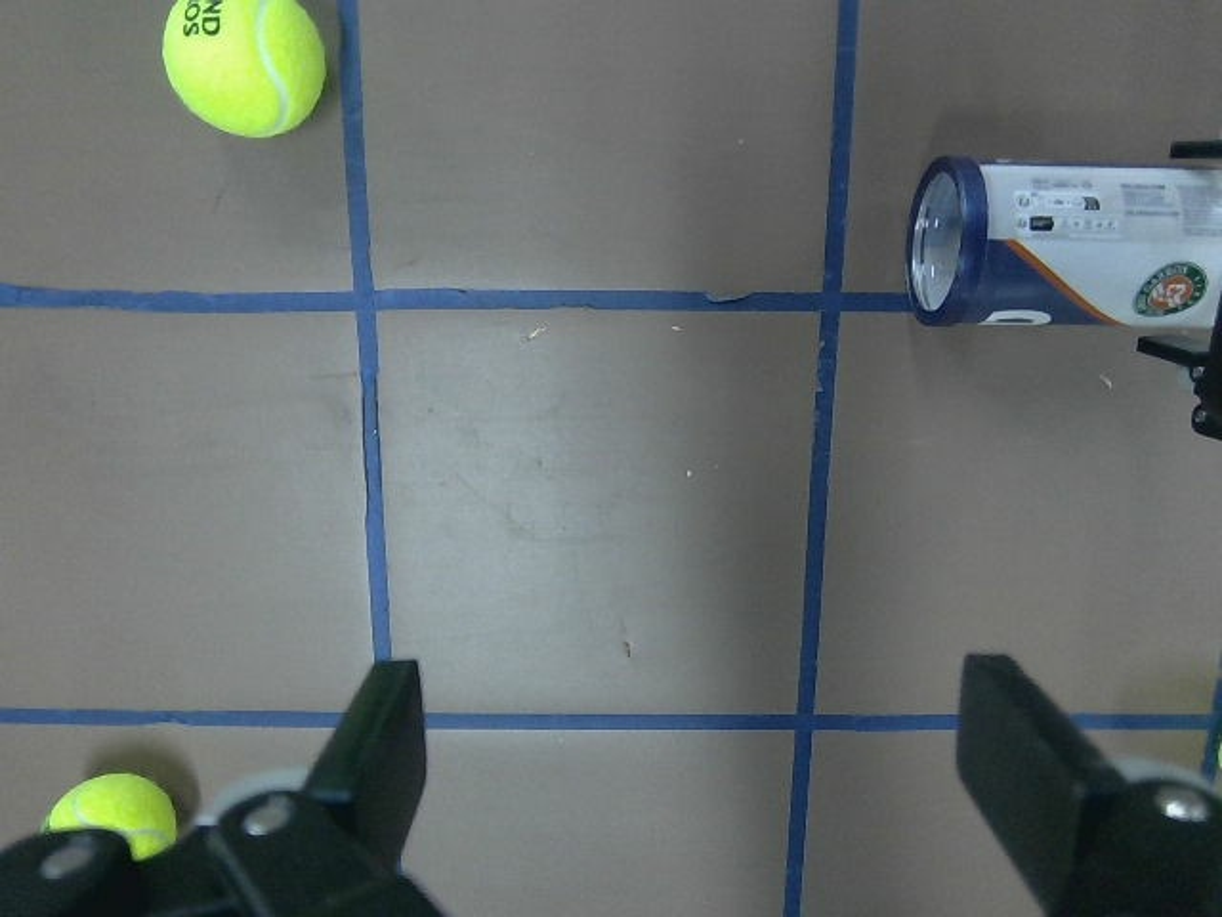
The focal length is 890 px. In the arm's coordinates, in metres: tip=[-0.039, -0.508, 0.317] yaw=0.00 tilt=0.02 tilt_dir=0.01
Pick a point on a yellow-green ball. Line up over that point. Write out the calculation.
Yellow-green ball: at (243, 58)
Where the gripper would land: (648, 405)
Gap right in the picture ≈ -0.171 m
Gap up in the picture ≈ 0.161 m
Picture right, in the arm's axes = (cos(yaw), sin(yaw)) = (cos(0.00), sin(0.00)) = (1.000, 0.000)
Picture up, in the arm's axes = (-sin(yaw), cos(yaw)) = (0.000, 1.000)
Move = gap right · picture right + gap up · picture up = -0.171 · (1.000, 0.000) + 0.161 · (0.000, 1.000) = (-0.171, 0.161) m
New position = tip + move = (-0.039, -0.508) + (-0.171, 0.161) = (-0.210, -0.347) m
Length of the move = √((-0.171)² + 0.161²) = 0.235 m
Lined up already (within 0.02 m)? 0.235 ≥ 0.02, so no
